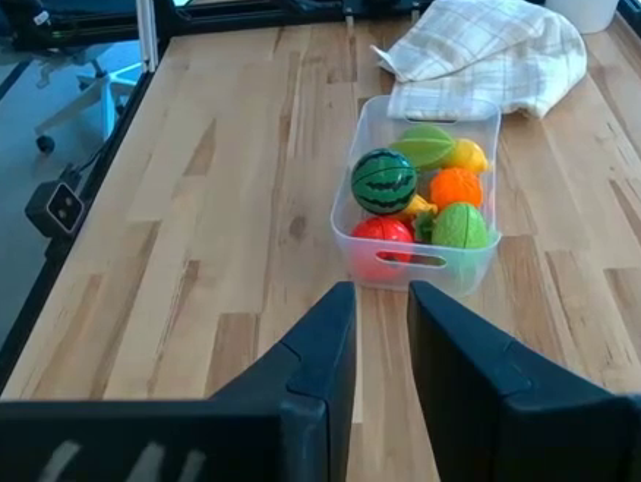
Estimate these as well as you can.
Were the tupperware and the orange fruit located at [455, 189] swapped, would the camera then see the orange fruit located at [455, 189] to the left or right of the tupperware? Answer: Left.
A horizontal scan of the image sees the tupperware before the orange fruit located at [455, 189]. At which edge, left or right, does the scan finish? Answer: Right.
